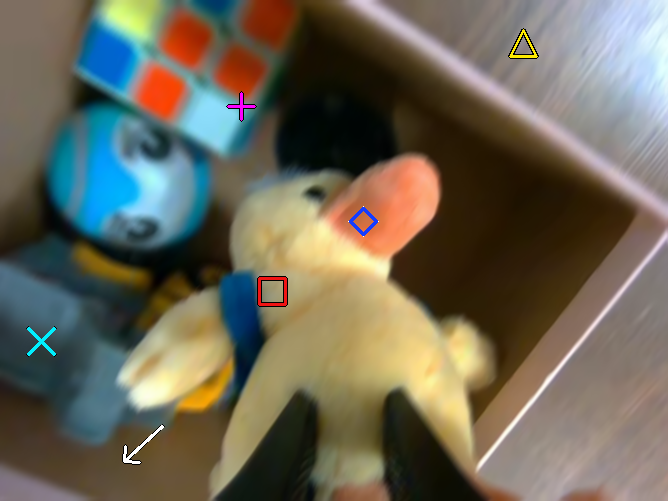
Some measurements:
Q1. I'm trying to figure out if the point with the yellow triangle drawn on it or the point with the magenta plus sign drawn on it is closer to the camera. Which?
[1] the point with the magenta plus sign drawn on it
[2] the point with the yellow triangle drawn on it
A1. [1]

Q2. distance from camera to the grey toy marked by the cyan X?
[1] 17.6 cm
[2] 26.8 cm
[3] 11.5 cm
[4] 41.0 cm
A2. [1]

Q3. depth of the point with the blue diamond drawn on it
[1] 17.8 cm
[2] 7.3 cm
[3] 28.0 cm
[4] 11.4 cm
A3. [4]

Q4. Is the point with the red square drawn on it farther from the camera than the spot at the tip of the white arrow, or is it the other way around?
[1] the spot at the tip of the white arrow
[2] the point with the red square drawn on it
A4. [1]

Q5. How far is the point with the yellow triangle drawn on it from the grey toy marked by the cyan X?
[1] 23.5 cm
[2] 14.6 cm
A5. [1]

